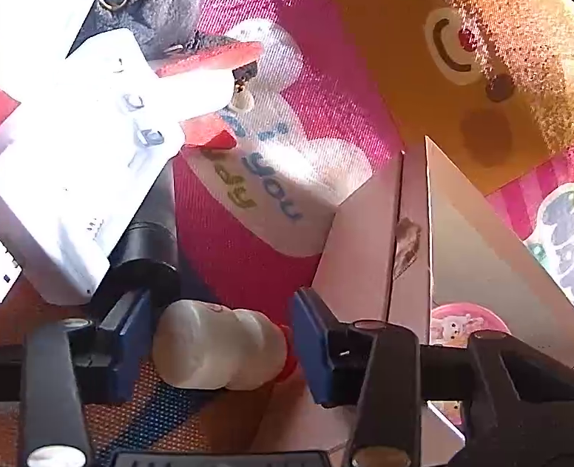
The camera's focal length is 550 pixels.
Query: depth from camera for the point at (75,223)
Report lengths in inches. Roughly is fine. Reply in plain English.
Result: The estimated depth of the point at (75,223) from the camera is 6 inches.
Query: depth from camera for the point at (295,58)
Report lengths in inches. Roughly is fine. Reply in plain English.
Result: The estimated depth of the point at (295,58) from the camera is 13 inches.
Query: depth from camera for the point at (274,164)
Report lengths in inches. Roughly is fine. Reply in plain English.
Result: The estimated depth of the point at (274,164) from the camera is 12 inches.
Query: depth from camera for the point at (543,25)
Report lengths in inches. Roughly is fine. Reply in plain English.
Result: The estimated depth of the point at (543,25) from the camera is 14 inches.
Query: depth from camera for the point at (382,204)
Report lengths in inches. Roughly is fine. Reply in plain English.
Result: The estimated depth of the point at (382,204) from the camera is 10 inches.
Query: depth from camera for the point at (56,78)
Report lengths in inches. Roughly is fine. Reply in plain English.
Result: The estimated depth of the point at (56,78) from the camera is 5 inches.
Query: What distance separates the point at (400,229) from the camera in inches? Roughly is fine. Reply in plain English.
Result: The estimated depth of the point at (400,229) from the camera is 8 inches.
